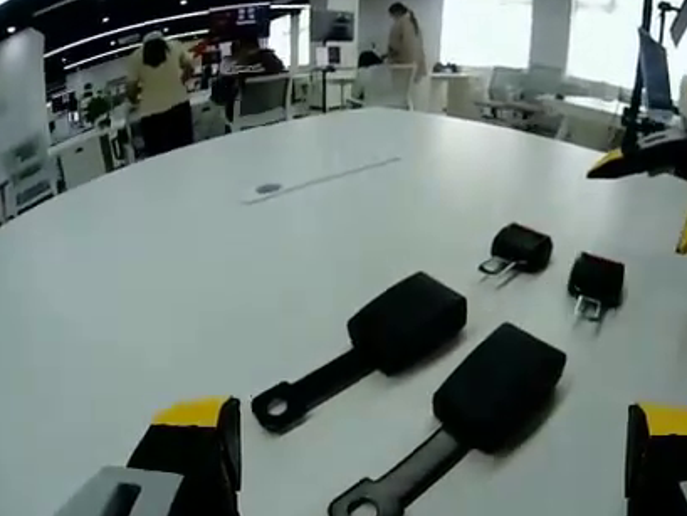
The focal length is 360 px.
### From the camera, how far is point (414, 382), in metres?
0.222 metres.

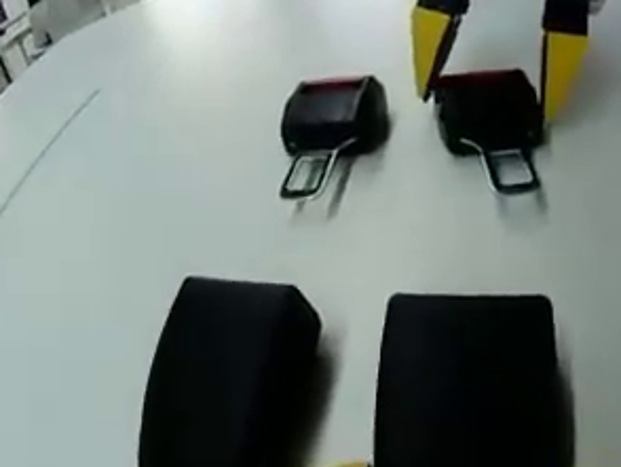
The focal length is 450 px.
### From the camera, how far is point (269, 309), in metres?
0.146 metres.

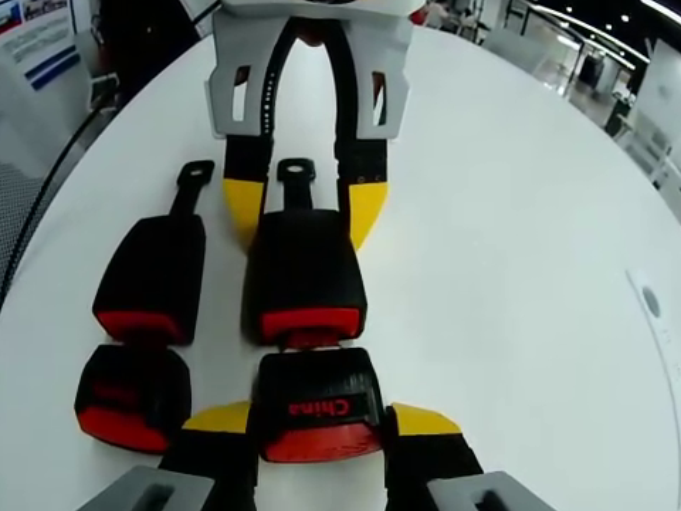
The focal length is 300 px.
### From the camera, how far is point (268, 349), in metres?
0.142 metres.

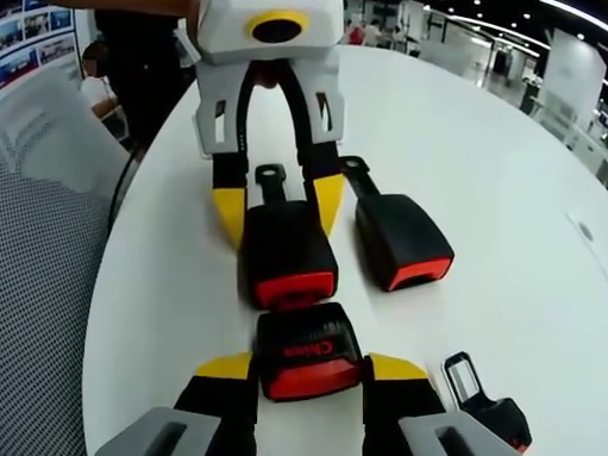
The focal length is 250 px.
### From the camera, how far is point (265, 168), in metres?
0.246 metres.

